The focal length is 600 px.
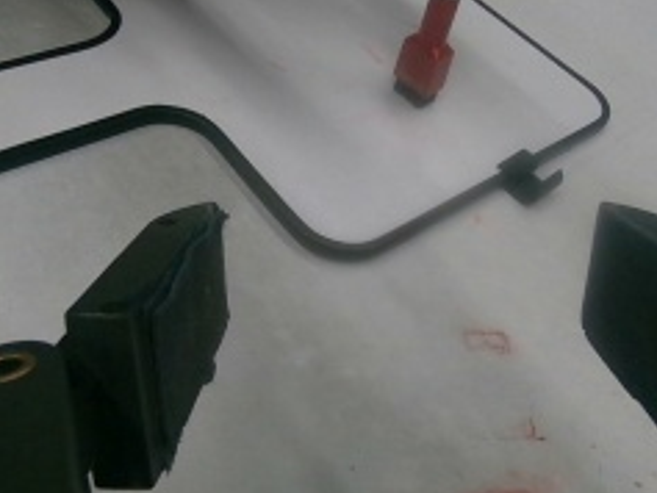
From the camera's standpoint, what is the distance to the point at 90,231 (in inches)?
6.69

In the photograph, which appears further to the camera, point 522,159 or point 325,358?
point 522,159

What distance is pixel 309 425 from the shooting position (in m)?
0.148

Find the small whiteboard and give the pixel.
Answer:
(231, 62)

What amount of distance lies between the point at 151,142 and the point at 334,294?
7.8 centimetres

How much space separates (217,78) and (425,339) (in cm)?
11.7

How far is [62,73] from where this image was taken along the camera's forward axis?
0.201 meters

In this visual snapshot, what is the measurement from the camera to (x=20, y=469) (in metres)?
0.055

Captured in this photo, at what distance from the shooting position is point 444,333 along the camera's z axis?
0.557ft

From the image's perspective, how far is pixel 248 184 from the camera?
189 mm

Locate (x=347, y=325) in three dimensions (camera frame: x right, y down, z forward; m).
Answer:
(0.006, 0.022, 0.166)

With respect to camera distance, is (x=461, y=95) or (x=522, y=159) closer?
(x=522, y=159)

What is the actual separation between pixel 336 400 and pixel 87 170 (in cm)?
10.1

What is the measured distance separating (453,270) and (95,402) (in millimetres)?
130

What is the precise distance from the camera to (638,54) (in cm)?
28.8

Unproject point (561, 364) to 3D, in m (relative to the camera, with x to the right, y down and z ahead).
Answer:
(0.067, 0.034, 0.170)

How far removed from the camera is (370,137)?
0.683 feet
